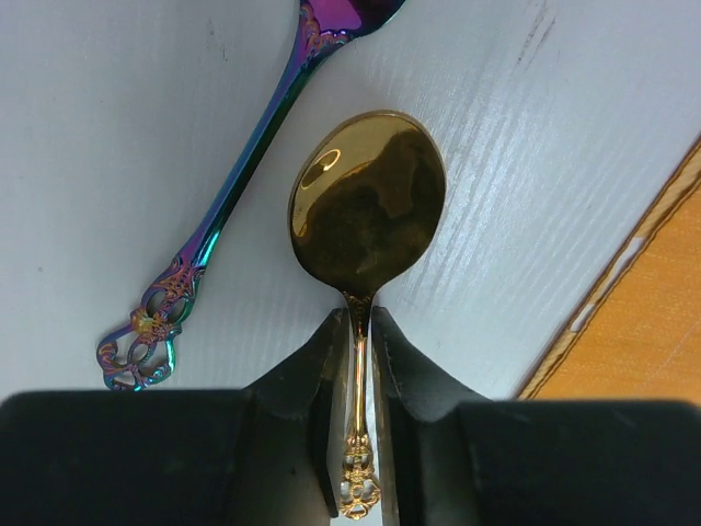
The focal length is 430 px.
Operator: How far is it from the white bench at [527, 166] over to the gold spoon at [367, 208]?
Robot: 4.9 centimeters
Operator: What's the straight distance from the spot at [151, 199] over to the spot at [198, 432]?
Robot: 10.3 centimeters
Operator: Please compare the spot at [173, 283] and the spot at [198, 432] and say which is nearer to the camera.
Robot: the spot at [198, 432]
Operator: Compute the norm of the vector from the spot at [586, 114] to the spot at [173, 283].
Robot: 13.1 centimeters
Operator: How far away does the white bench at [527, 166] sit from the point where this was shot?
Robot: 12.6 centimeters
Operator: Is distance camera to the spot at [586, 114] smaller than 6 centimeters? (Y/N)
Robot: N
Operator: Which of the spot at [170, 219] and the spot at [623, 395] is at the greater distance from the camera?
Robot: the spot at [623, 395]
